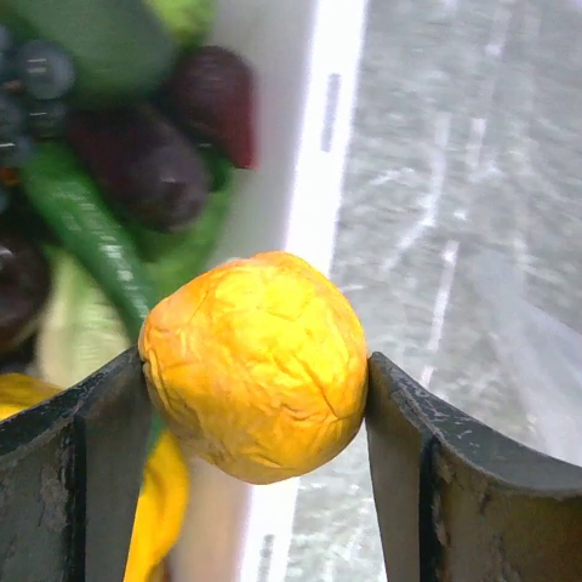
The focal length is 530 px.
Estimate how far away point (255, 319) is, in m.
0.12
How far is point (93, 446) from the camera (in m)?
0.09
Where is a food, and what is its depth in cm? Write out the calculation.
Position in the image: (252, 338)
Edges: (201, 276), (322, 463)
Apparent span = √((322 − 201)² + (463 − 276)²) = 223 px
Physical span ≈ 5.2 cm
Depth = focal length × physical span / apparent span = 530 × 5.2 / 223 = 12.4 cm
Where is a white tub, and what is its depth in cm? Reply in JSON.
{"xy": [296, 36], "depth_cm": 24.4}
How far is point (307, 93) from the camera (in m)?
0.23
